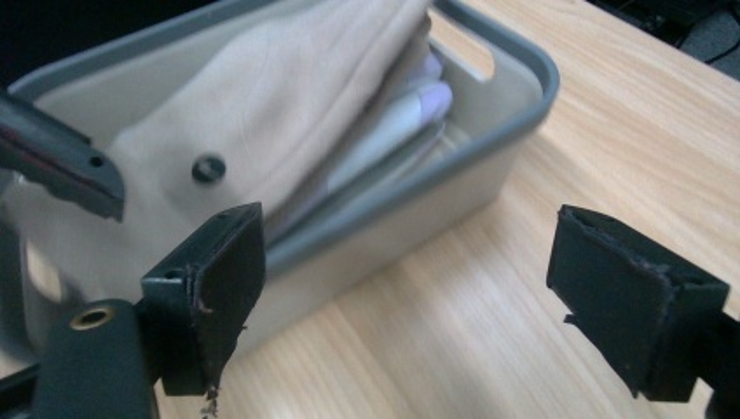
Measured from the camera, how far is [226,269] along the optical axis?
7.3 centimetres

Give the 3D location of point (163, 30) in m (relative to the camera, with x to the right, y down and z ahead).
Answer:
(-0.132, -0.114, 0.241)

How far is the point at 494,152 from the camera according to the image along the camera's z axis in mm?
176

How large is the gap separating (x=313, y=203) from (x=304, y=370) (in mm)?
91

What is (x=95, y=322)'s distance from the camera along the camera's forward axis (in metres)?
0.061

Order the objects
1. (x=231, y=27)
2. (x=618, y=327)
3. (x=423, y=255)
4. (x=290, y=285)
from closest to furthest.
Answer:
1. (x=618, y=327)
2. (x=290, y=285)
3. (x=423, y=255)
4. (x=231, y=27)

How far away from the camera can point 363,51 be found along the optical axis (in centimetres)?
20.4

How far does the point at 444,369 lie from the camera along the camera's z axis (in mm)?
198

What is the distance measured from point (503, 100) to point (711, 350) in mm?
190

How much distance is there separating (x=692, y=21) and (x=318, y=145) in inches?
61.04

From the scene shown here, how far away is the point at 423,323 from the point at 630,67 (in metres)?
0.283

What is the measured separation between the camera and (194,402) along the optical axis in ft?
0.651

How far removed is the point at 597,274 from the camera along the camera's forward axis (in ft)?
0.256

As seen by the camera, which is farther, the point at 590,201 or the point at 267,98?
the point at 590,201

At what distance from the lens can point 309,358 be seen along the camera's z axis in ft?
0.675

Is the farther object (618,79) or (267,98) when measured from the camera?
(618,79)

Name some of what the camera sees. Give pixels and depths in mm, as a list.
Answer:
- tub (454, 175): 170 mm

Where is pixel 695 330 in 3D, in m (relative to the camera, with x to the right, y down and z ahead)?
(0.055, 0.020, 0.063)
